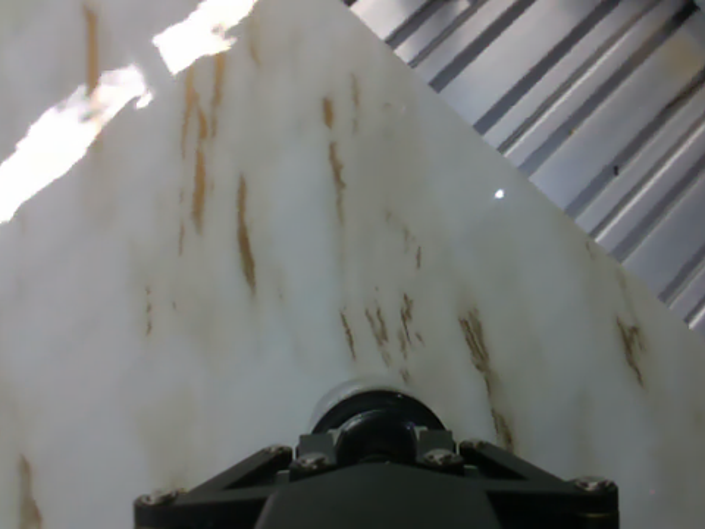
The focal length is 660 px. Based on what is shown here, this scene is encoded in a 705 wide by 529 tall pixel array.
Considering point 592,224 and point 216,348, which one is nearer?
point 216,348

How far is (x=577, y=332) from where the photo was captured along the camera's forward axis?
401 mm

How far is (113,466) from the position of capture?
37.7 cm

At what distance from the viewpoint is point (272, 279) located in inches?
15.60

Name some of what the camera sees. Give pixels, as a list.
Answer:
- round black lid (382, 419)

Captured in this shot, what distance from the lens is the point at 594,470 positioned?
15.34 inches

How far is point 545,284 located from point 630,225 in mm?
70

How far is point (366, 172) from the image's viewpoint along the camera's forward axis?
16.08 inches

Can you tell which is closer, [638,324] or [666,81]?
[638,324]

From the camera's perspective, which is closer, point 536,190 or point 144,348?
point 144,348

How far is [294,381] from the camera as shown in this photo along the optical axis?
388 mm

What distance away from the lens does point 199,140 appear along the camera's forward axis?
0.406 m

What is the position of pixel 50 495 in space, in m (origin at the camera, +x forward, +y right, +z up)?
(0.373, -0.164, -0.126)

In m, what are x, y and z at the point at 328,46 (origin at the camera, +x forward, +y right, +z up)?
(0.418, -0.015, 0.137)

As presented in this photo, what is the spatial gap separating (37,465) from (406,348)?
0.213 meters

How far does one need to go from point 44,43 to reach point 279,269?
19.6cm

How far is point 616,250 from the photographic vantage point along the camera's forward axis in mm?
412

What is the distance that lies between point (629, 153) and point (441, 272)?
148 mm
